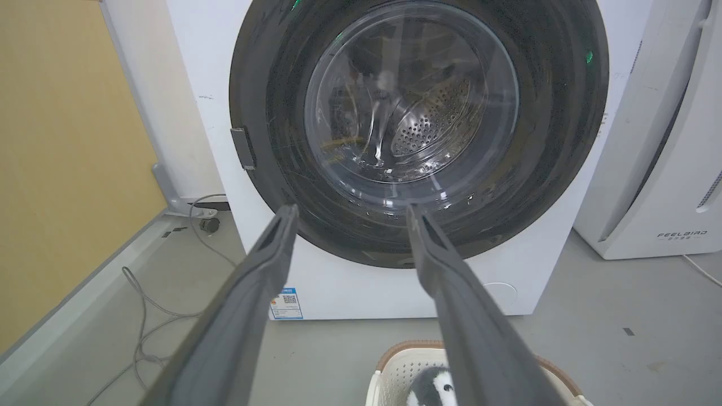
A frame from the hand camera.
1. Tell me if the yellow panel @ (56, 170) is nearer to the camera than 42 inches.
yes
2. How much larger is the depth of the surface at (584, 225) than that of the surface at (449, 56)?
17.6 inches
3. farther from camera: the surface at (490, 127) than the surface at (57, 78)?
no
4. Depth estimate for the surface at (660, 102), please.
21.7 inches
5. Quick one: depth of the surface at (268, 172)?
16.3 inches
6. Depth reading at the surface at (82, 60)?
28.0 inches
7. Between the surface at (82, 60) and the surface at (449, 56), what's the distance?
37.7 inches
